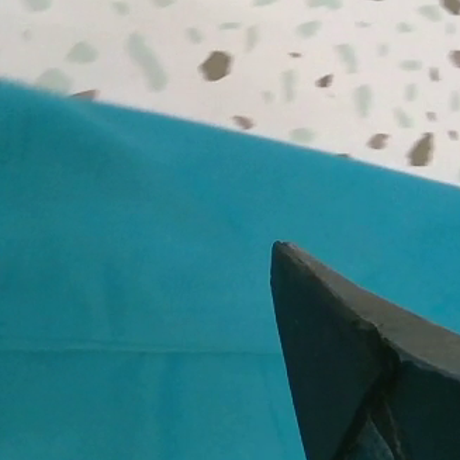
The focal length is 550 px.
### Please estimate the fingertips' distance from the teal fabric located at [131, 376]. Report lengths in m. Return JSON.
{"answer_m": 0.135}

